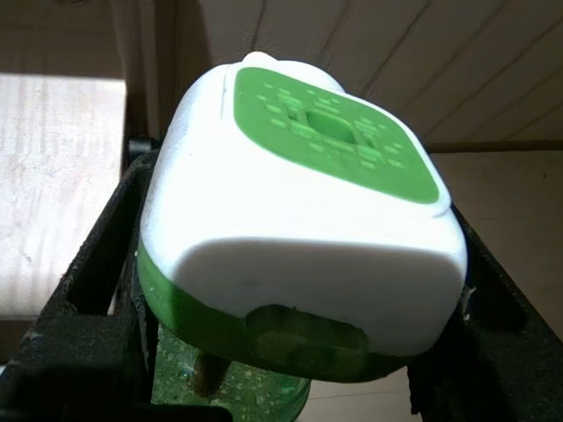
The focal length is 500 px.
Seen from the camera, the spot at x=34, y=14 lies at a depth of 44 cm.
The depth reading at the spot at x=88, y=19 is 45 cm.
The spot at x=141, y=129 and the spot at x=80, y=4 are 13 cm apart.
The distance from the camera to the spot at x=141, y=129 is 47 cm.
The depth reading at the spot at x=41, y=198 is 40 cm.
